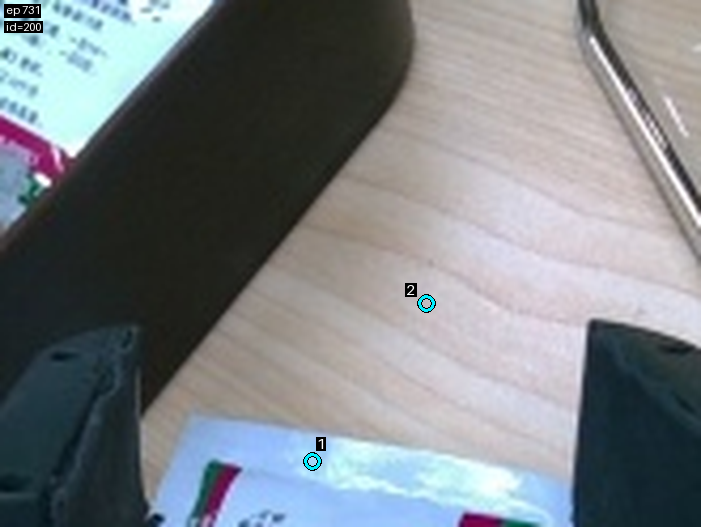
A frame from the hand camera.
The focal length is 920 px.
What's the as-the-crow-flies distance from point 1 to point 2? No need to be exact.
0.04 m.

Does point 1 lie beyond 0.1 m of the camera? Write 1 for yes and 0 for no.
1

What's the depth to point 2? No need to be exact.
0.20 m.

